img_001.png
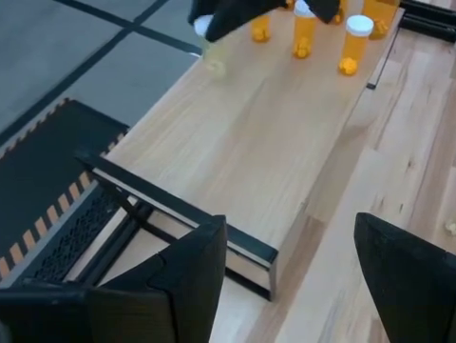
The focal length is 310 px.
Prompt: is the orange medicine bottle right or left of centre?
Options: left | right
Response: right

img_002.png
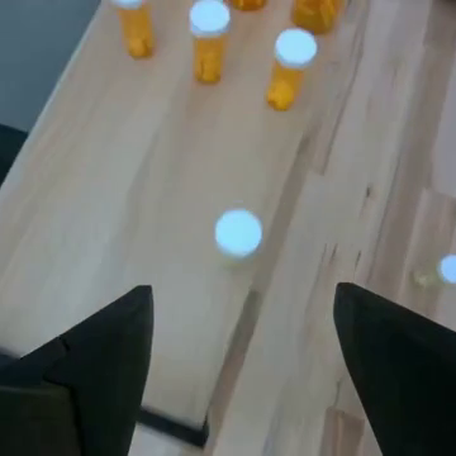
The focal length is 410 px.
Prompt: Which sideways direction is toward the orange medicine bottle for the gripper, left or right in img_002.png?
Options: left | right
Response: left

